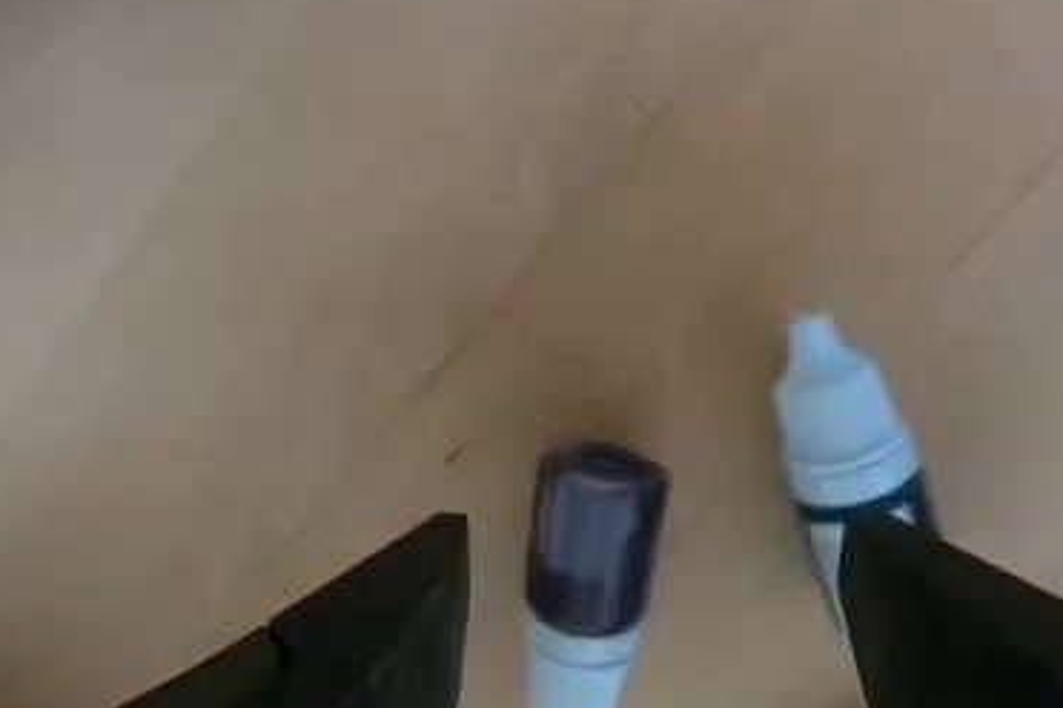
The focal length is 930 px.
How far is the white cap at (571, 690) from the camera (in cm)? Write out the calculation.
True size ≈ 1.4 cm
Endpoints: (529, 686), (618, 696)
Apparent size = √((618 - 529)² + (696 - 686)²) = 90 px
Distance = focal length × true size / apparent size = 930 × 1.4 / 90 = 14.5 cm
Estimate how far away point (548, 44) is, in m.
0.13
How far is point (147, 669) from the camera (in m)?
0.15
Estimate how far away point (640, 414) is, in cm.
14.5
